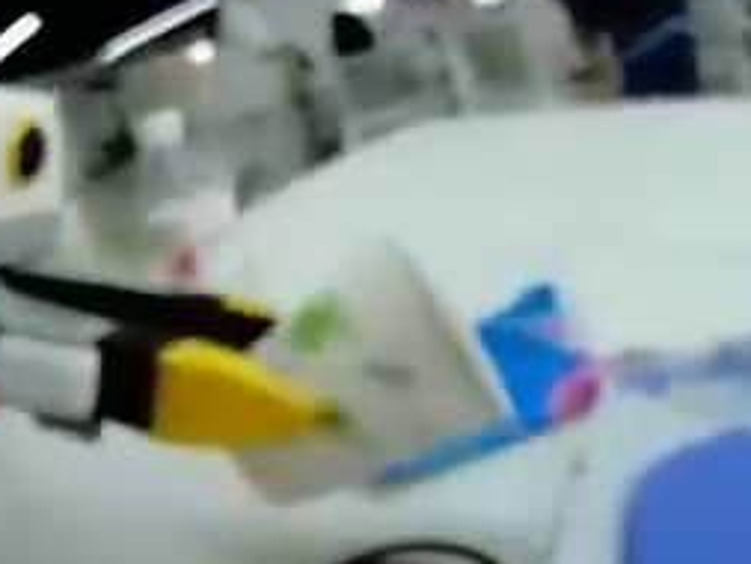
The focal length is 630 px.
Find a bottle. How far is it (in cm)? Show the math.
Position in the image: (188, 194)
Edges: (137, 201), (235, 197)
Size in pixels = sqrt((235 - 137)^2 + (201 - 197)^2) = 98 px
Real size ≈ 6.8 cm
Depth = focal length * real size / size in pixels = 630 * 6.8 / 98 = 43.7 cm
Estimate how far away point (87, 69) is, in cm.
434.2
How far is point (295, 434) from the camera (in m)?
0.181
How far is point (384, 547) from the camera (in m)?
0.220
